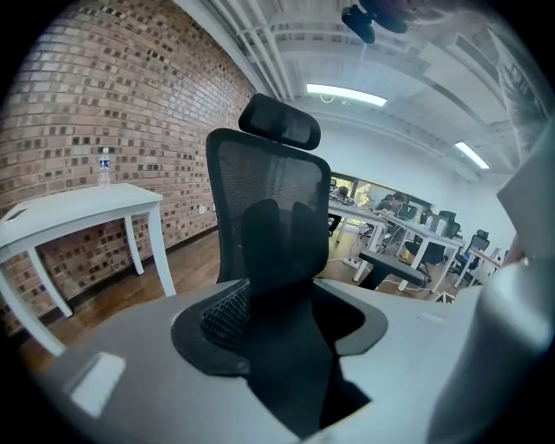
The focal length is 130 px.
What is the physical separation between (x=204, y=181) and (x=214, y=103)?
92.2 centimetres

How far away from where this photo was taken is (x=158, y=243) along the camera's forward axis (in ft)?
1.689

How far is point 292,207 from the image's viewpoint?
18.08 inches

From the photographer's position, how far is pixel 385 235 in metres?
2.076

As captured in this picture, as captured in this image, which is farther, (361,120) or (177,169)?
(361,120)

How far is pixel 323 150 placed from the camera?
2887 millimetres

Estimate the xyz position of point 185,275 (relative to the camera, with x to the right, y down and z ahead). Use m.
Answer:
(-0.803, 0.499, 0.933)

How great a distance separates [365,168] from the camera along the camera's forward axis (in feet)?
9.048

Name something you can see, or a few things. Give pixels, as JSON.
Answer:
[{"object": "water bottle", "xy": [103, 165]}, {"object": "white table", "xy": [68, 208]}]

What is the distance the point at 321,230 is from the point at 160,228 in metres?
0.754

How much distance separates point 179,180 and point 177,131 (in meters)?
0.462

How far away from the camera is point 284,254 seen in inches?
17.36

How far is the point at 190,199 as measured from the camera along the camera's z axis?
4.131ft

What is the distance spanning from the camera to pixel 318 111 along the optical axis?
82.87 inches

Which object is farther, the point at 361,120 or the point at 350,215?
the point at 361,120

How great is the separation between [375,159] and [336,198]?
204.3cm

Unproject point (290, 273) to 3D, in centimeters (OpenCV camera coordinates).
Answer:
(4.4, 20.8, 46.1)

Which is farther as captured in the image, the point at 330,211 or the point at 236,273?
the point at 330,211
